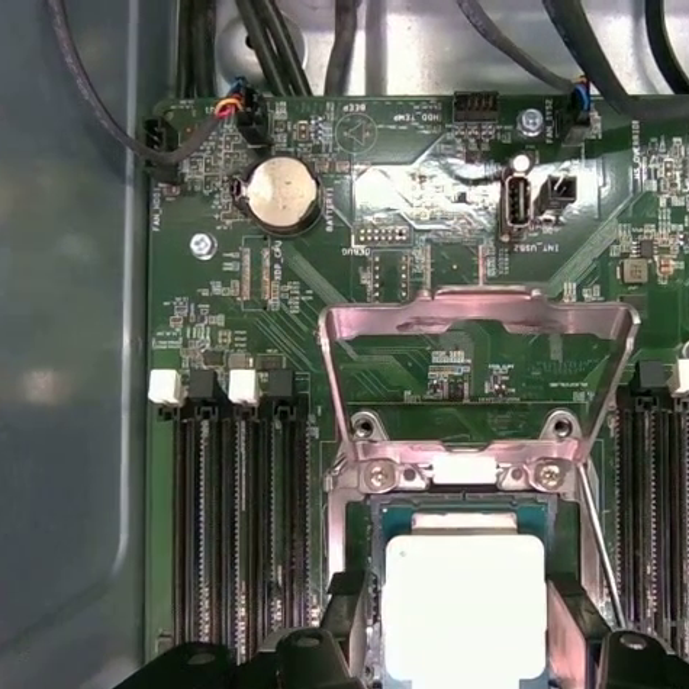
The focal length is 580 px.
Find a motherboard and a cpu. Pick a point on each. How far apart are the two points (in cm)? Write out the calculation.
Motherboard: pixel (398, 263), depth ≈ 16.5 cm
Cpu: pixel (464, 609), depth ≈ 14.6 cm
Gap across the image ≈ 9.3 cm
Depth gap = 16.5 - 14.6 = 1.9 cm
Distance = sqrt(gap across the image^2 + depth gap^2) = sqrt(9.3^2 + 1.9^2) = 9.5 cm
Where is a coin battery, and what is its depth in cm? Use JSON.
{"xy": [285, 193], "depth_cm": 16.0}
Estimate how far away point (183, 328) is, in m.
0.16
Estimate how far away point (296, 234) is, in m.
0.17
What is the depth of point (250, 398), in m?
0.15
